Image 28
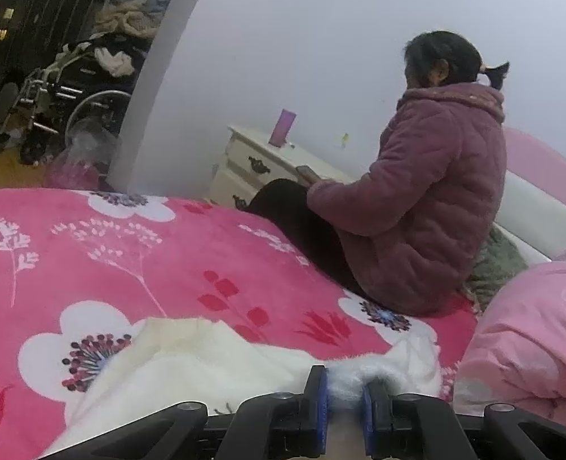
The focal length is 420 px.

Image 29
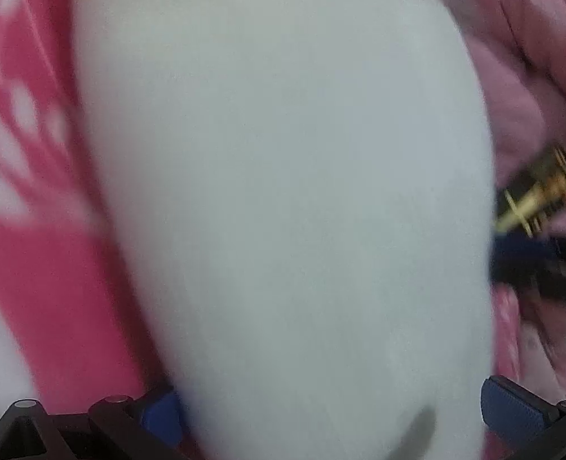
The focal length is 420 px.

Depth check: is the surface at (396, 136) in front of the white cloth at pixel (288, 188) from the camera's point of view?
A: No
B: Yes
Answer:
A: No
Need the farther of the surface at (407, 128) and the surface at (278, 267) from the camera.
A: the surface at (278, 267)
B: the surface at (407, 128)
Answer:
B: the surface at (407, 128)
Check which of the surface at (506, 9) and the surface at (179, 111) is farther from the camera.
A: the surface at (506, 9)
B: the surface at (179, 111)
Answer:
A: the surface at (506, 9)
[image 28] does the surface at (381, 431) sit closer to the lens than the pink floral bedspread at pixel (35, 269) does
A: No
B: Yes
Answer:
B: Yes
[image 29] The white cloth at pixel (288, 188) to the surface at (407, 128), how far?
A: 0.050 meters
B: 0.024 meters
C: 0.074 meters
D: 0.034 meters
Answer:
C: 0.074 meters
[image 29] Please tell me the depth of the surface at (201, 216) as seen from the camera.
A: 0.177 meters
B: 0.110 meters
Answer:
B: 0.110 meters
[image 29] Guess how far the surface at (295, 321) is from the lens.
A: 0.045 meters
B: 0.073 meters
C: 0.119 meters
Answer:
C: 0.119 meters
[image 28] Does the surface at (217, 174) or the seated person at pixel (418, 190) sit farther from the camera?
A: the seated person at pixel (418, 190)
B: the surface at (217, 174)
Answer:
B: the surface at (217, 174)
